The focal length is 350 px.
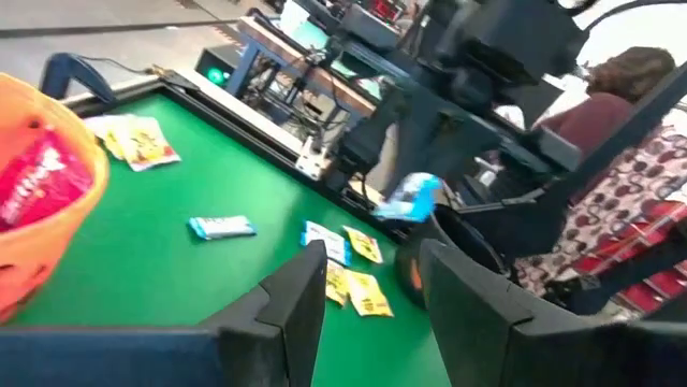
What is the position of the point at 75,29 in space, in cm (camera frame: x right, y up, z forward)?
(-181.2, 111.8, 230.8)

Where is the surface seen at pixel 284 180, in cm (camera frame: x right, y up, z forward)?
(-11.6, 3.1, 66.3)

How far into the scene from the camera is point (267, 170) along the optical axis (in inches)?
25.60

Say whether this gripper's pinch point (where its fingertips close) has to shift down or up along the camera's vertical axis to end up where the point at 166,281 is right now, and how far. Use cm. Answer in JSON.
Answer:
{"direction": "down", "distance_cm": 6.9}

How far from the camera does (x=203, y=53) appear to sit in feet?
6.72

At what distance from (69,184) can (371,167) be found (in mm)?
470

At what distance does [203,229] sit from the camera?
0.43 m

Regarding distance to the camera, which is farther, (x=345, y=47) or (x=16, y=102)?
(x=16, y=102)

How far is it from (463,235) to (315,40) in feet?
5.81

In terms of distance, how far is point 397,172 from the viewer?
23.0 centimetres

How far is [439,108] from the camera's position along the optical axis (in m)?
0.22

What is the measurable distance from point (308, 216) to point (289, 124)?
2224 millimetres

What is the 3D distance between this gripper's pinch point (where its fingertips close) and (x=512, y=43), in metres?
0.14

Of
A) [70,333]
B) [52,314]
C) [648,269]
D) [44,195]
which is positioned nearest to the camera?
[70,333]

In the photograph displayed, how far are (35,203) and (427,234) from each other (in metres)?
0.48

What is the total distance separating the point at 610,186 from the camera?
2.52 metres

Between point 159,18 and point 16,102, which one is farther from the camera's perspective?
point 159,18

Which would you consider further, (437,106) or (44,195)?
(44,195)

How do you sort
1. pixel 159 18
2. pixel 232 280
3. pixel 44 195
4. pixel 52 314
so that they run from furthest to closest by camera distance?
pixel 159 18 > pixel 232 280 > pixel 52 314 > pixel 44 195

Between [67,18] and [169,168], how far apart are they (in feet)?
8.99

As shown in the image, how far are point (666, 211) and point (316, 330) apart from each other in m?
3.13

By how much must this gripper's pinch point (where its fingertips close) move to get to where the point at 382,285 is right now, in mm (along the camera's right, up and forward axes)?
(52, -130, 474)

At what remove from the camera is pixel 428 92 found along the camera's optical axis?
0.22 m

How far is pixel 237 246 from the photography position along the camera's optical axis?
0.46 meters

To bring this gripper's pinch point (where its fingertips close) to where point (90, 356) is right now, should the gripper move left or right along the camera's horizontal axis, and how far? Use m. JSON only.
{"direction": "left", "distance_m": 0.036}

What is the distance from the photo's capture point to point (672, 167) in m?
2.20

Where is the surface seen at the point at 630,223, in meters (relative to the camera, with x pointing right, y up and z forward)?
(1.907, -0.178, 2.302)
